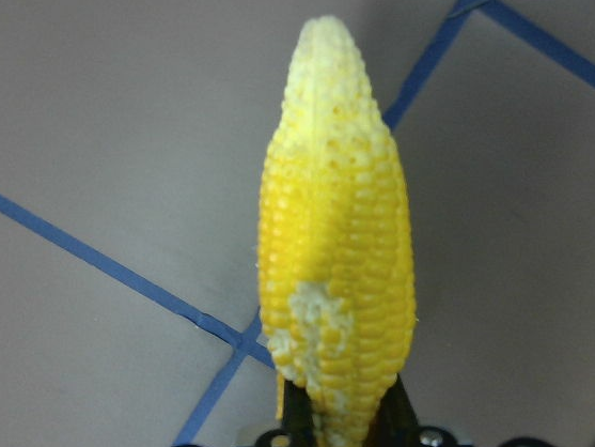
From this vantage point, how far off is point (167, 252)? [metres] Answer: 0.283m
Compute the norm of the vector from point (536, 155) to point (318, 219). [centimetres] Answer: 18.3cm
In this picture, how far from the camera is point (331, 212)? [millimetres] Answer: 121mm
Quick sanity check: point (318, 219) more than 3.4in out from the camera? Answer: yes
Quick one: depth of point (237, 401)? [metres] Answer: 0.299m
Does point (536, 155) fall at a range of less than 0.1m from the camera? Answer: no
